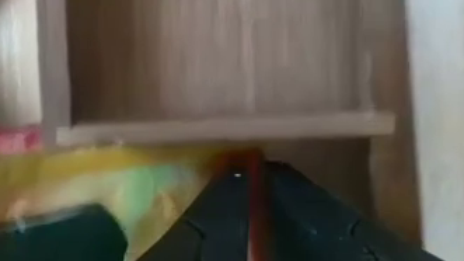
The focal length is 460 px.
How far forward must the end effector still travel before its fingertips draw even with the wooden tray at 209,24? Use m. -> 0.038 m.
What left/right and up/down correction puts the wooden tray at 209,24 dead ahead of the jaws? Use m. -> Left: 0.010 m; up: 0.029 m.
